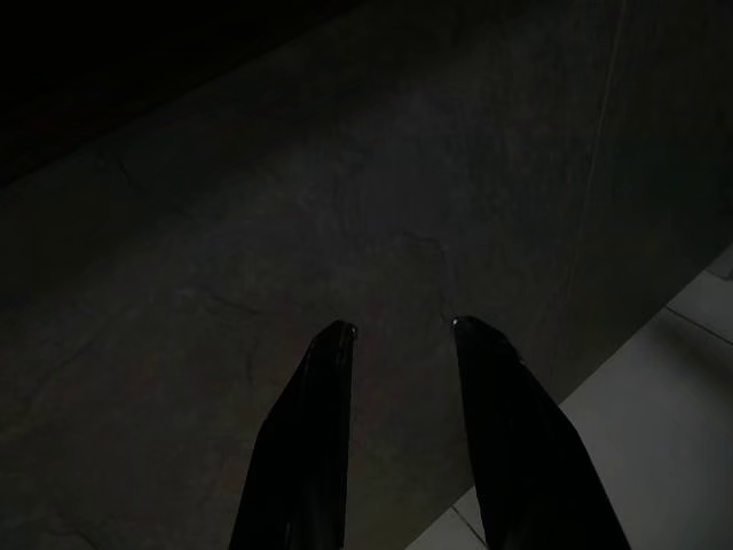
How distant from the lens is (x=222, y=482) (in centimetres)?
30.5

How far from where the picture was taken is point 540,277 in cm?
42.9

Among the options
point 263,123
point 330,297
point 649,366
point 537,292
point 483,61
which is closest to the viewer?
point 263,123

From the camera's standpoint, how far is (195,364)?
0.237 meters

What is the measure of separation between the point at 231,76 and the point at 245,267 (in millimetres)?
87

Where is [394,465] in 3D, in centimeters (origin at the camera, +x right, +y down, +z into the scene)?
(2.8, 19.5, 46.9)

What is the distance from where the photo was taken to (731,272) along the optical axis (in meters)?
0.907

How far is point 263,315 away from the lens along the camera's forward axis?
0.806 ft

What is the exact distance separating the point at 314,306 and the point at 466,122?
13.4 cm

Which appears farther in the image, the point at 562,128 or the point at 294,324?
the point at 562,128

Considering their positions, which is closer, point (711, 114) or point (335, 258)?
point (335, 258)

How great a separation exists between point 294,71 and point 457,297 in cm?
22.2

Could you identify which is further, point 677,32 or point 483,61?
point 677,32

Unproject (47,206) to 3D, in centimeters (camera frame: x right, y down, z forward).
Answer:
(-11.0, -2.3, 15.8)

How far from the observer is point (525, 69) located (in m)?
0.261

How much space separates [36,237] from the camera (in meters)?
0.161

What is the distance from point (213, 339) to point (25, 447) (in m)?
0.091

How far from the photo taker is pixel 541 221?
37.2 cm

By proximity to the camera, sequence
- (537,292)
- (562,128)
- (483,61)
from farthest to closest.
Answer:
(537,292) > (562,128) > (483,61)

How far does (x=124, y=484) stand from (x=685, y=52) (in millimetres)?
496

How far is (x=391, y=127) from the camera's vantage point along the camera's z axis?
227mm

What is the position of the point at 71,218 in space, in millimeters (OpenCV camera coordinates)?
(-105, -20, 165)

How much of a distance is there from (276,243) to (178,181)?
58mm
